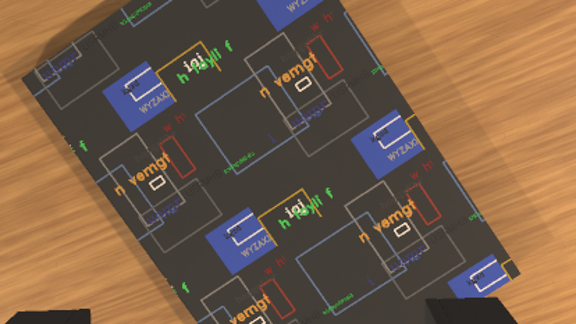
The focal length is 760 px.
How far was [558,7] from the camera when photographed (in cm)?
35.7

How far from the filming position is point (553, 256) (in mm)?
378

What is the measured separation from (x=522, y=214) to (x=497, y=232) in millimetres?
15

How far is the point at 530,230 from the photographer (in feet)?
1.233

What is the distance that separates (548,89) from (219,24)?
6.32 inches

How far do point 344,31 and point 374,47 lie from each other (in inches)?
0.79

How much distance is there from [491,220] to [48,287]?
22.5 cm

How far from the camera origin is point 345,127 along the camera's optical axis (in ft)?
1.182

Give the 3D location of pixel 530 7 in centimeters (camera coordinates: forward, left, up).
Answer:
(35.7, -11.5, 7.3)

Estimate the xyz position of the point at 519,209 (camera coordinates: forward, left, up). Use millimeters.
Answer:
(374, -114, -23)

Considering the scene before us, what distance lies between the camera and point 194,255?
37.4cm

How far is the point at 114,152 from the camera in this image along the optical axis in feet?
1.203

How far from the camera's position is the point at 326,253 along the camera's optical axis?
0.371 m

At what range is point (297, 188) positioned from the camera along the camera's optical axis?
14.41 inches
